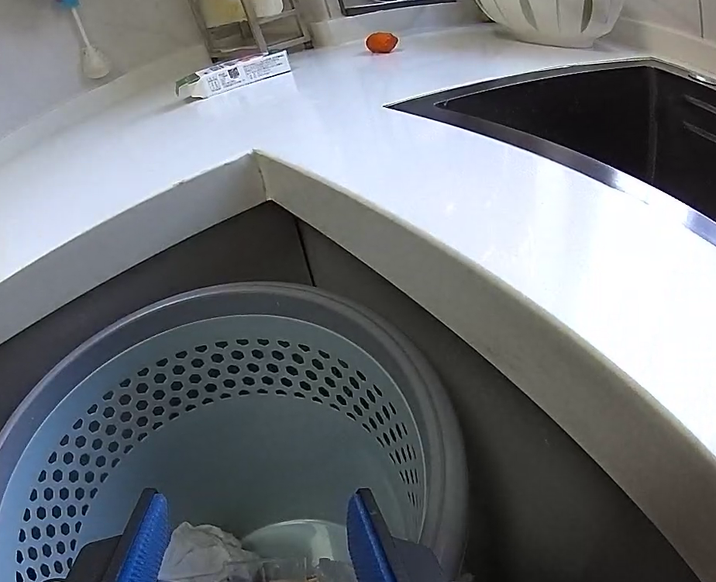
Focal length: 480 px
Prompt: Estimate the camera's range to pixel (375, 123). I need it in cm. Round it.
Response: 29 cm

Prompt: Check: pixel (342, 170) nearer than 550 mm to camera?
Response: Yes

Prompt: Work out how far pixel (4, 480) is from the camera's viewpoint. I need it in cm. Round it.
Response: 21 cm

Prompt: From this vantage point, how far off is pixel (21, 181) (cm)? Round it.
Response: 43 cm

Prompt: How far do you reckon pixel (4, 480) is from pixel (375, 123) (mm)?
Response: 312 mm

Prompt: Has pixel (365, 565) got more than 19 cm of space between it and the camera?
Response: No

